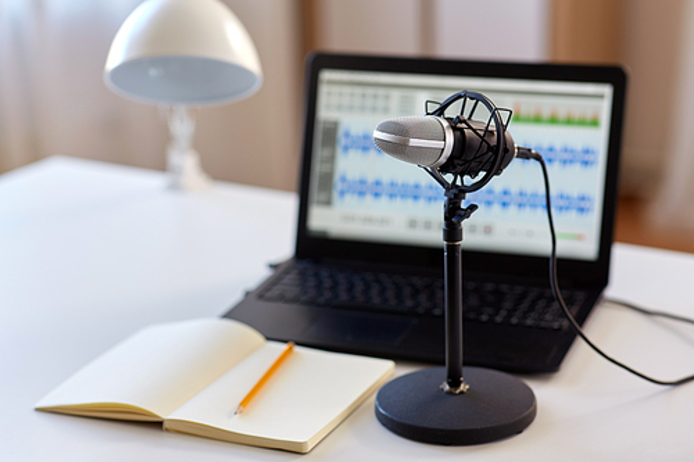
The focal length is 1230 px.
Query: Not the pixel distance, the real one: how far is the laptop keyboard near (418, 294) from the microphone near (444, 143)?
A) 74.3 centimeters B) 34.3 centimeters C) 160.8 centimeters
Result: B) 34.3 centimeters
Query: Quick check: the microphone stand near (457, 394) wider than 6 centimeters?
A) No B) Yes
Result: B) Yes
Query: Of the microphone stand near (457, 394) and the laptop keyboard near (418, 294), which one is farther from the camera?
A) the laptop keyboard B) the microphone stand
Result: A) the laptop keyboard
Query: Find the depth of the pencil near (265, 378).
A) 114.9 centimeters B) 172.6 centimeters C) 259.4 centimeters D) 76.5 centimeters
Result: A) 114.9 centimeters
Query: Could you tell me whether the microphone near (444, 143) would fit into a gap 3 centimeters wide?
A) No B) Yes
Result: A) No
